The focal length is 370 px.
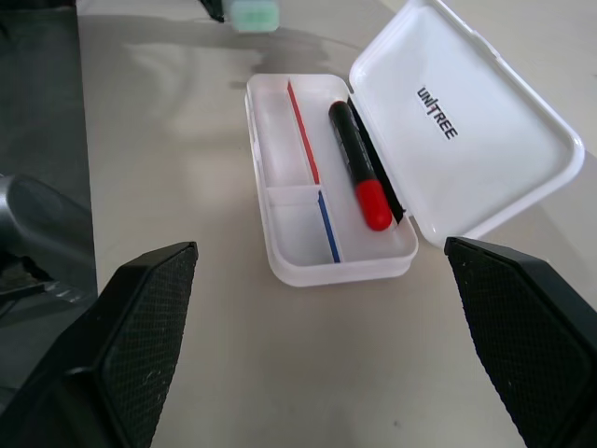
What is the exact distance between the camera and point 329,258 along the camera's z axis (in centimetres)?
22.1

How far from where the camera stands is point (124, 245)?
22.2 centimetres

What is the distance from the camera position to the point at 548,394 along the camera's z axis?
0.062m

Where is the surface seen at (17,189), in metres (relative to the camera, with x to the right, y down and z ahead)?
(-0.291, -0.036, 0.384)

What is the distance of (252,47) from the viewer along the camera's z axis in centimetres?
39.4

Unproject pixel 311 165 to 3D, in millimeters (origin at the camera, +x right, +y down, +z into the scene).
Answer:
(13, -42, 270)

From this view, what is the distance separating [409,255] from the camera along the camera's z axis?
0.211m

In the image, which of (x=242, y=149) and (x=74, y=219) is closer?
(x=242, y=149)

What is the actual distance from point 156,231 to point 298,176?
10.3cm

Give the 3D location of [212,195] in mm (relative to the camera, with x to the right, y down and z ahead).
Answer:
(-56, -19, 253)

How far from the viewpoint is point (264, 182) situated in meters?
0.243

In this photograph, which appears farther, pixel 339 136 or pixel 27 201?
pixel 27 201

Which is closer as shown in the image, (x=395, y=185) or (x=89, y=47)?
(x=395, y=185)

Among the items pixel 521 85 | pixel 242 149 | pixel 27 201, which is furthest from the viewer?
pixel 27 201

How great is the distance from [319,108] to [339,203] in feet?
0.368

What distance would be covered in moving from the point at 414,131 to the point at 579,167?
10.9 cm

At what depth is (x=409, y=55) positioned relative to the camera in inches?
11.19

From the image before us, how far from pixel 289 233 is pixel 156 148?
0.130 m

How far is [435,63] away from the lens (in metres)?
0.261

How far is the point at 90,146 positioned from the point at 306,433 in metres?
0.249

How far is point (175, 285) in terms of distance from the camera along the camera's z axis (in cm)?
8.4

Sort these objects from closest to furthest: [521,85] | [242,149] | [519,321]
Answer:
1. [519,321]
2. [521,85]
3. [242,149]

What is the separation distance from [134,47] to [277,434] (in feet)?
1.262
